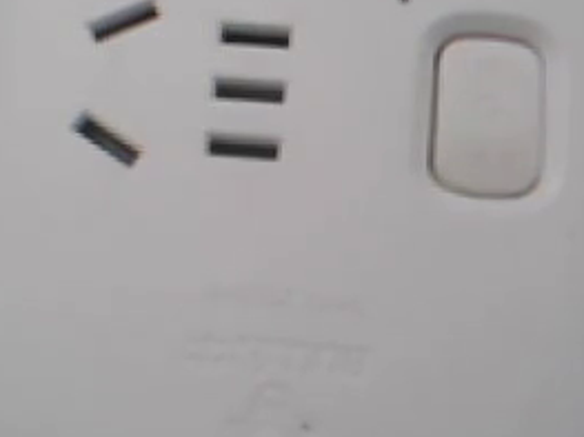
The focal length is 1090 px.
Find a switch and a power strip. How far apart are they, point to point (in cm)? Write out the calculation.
Switch: at (485, 151), depth ~ 11.4 cm
Power strip: at (287, 329), depth ~ 10.7 cm
Difference across the image ~ 2.7 cm
Depth difference = 11.4 - 10.7 = 0.7 cm
Total distance = sqrt(difference across the image**2 + depth difference**2) = sqrt(2.7**2 + 0.7**2) = 2.8 cm
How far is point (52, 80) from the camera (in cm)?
11.7
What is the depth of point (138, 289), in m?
0.11
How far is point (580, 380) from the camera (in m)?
0.11
